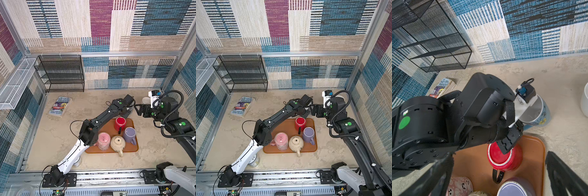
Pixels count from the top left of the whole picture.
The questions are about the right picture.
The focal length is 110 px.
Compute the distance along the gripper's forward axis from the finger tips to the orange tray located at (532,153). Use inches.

6.6 in

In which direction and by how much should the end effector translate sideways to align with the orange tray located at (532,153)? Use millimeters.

right 103 mm

